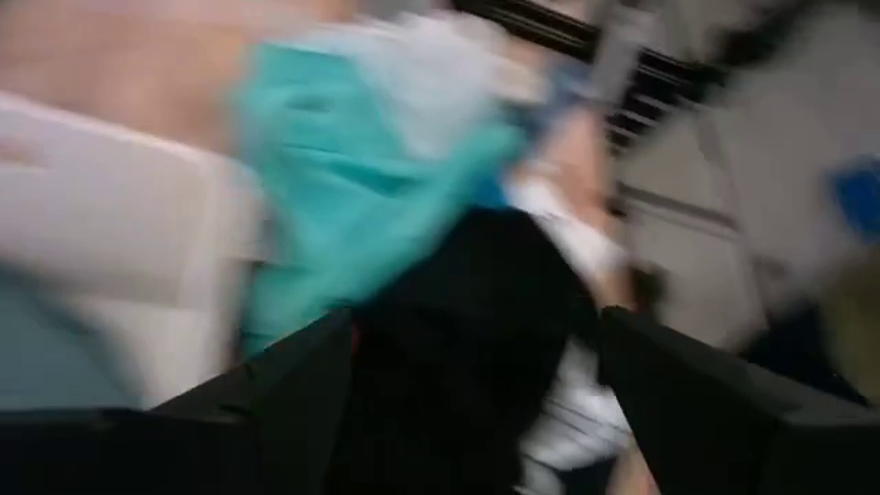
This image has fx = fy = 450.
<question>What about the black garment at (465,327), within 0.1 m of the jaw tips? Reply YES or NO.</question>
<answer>NO</answer>
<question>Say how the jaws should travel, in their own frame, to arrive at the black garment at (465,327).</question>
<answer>0.007 m to the right, 0.129 m down, 0.228 m forward</answer>
